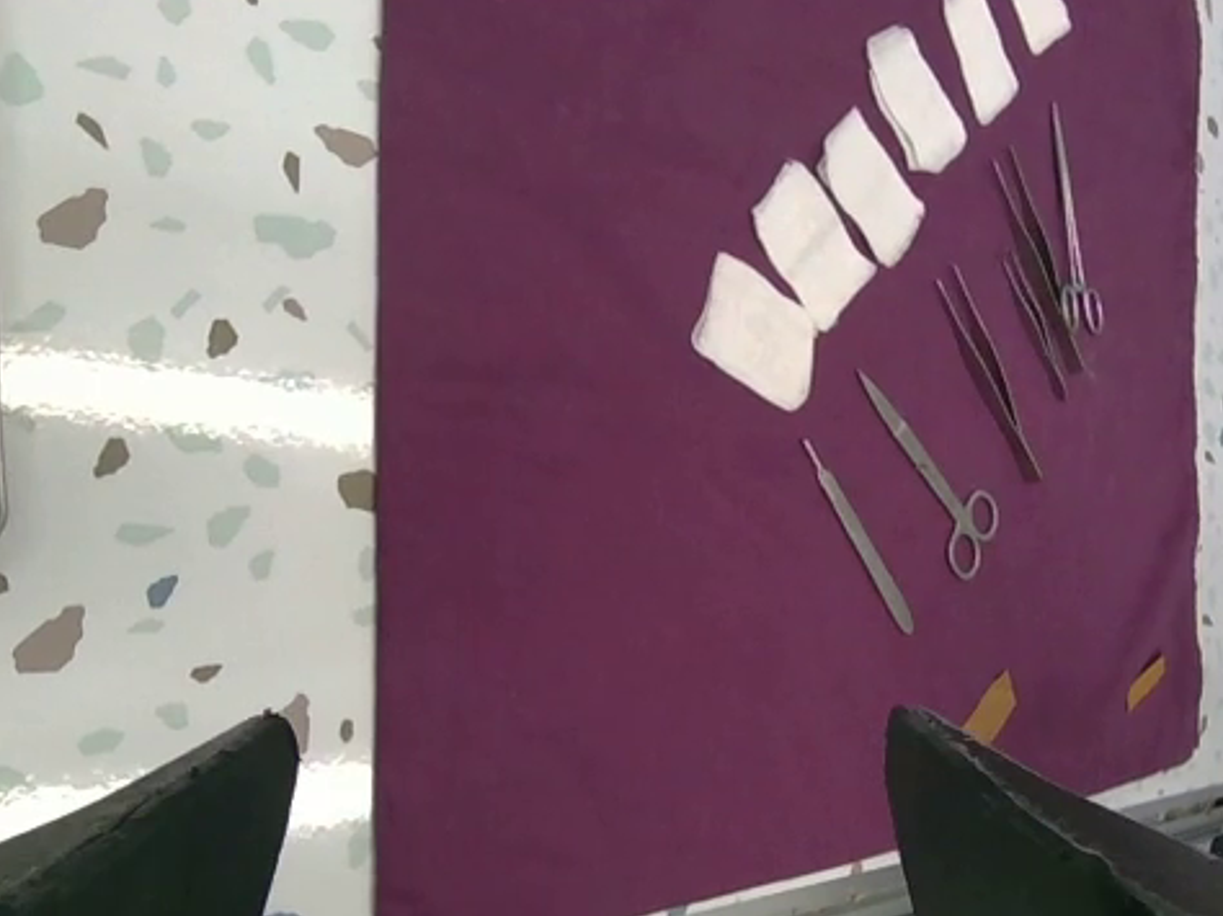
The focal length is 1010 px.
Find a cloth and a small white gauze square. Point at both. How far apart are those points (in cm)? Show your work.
Cloth: at (643, 661), depth ~ 40.4 cm
Small white gauze square: at (855, 169), depth ~ 48.3 cm
Difference across the image ~ 25.0 cm
Depth difference = 48.3 - 40.4 = 7.9 cm
Straight-line distance = sqrt(difference across the image**2 + depth difference**2) = sqrt(25.0**2 + 7.9**2) = 26.2 cm
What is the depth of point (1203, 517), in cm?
72.6
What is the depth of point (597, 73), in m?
0.389
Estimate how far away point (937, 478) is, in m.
0.522
